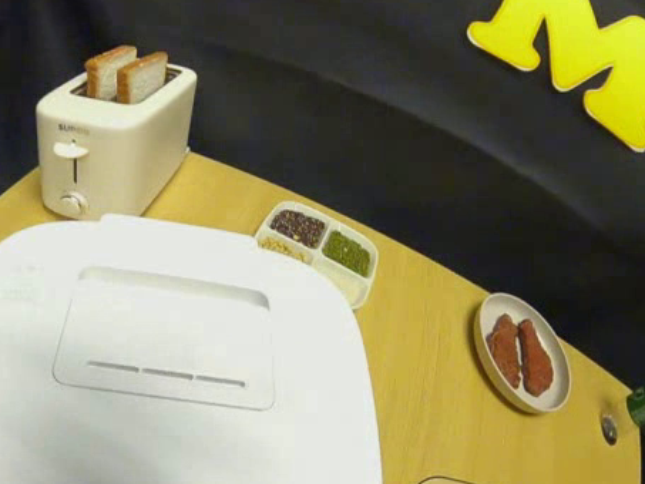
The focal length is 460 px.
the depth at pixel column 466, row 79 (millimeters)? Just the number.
604
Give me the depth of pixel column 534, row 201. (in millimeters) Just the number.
698
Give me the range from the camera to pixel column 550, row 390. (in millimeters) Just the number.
552
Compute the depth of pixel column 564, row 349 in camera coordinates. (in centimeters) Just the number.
66.8
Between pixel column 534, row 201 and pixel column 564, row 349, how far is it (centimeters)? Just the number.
26.7
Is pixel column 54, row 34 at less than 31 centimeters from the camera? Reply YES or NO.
NO
